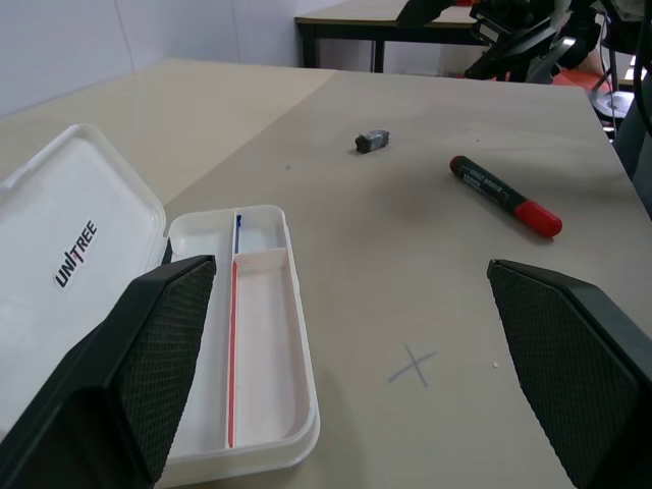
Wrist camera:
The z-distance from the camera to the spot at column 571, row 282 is 8 cm.
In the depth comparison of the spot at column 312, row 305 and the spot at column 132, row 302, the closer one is the spot at column 132, row 302.
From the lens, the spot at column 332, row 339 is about 22 cm away.
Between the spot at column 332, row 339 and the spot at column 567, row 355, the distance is 16 cm.
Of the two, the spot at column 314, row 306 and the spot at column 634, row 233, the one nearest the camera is the spot at column 314, row 306.
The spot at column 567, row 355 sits 7 cm from the camera.
